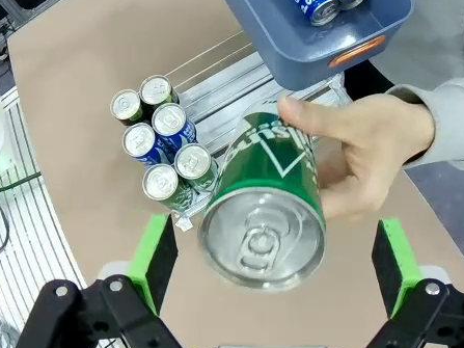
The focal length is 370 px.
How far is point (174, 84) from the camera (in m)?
0.71
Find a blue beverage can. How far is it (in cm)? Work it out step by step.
Position in the image: (170, 122)
Opposite edges: (159, 135), (187, 117)
Span in the image = √((187 − 159)² + (135 − 117)²) = 33 px
Actual span ≈ 4.9 cm
Depth = focal length × actual span ÷ span in the image = 370 × 4.9 ÷ 33 = 54.9 cm
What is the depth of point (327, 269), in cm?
58.1
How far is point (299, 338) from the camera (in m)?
0.54
